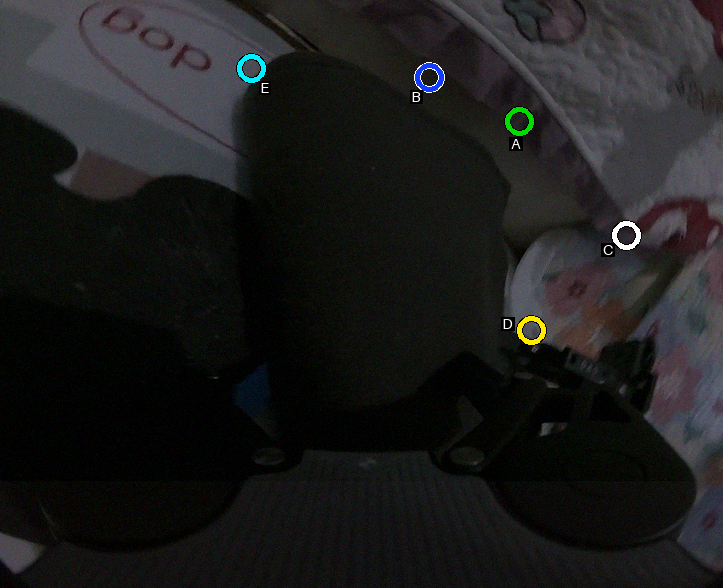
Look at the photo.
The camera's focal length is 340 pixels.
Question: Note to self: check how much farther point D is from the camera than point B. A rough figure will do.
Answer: 9 in

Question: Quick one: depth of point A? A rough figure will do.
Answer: 12 in

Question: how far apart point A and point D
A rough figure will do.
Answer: 13 in

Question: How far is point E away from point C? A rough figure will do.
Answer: 21 in

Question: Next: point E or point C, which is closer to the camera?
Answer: point E

